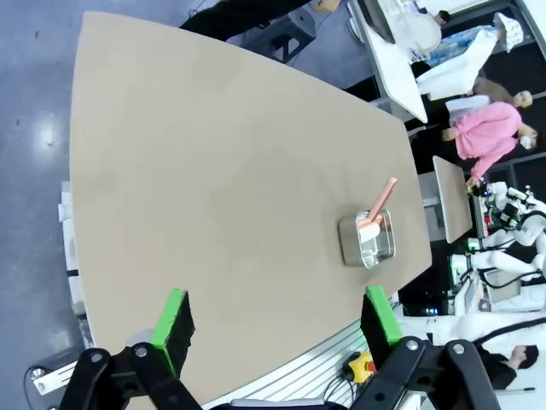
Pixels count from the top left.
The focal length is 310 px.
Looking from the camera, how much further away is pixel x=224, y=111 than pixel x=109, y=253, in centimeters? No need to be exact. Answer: 17 cm
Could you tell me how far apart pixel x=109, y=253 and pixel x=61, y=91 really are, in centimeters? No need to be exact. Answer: 108 cm
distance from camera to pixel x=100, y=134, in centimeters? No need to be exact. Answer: 34 cm
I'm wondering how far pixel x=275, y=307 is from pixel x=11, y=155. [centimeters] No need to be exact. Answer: 107 cm
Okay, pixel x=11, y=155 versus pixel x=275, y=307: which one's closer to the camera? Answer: pixel x=275, y=307
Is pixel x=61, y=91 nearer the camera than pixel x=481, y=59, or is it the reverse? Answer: pixel x=61, y=91
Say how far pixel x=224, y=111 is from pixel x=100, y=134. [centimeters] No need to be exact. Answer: 22 cm
